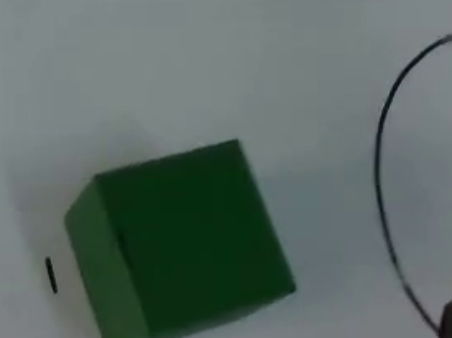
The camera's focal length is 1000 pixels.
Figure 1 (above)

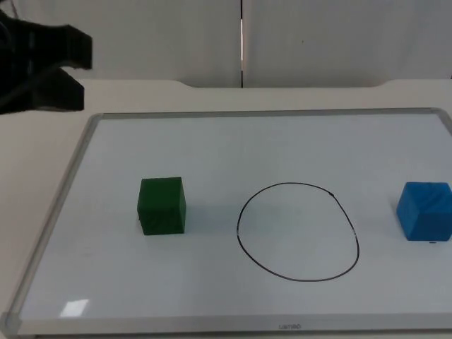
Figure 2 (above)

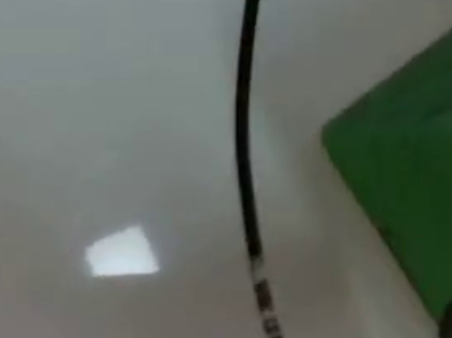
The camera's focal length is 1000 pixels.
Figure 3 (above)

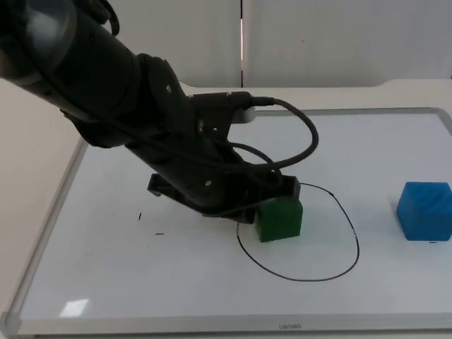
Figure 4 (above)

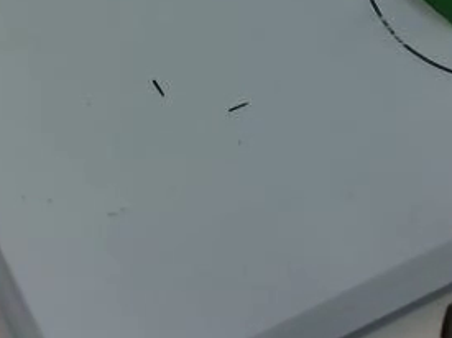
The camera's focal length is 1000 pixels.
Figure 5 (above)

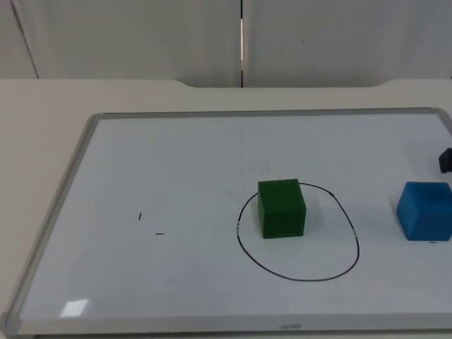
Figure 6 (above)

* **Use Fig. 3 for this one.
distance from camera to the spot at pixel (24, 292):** 14.0cm
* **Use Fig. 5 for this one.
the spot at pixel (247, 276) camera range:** 44.1cm
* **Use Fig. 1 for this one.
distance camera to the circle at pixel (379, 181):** 38.8cm
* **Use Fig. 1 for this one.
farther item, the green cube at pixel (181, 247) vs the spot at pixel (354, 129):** the spot at pixel (354, 129)
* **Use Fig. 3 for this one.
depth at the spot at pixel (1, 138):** 13.9cm
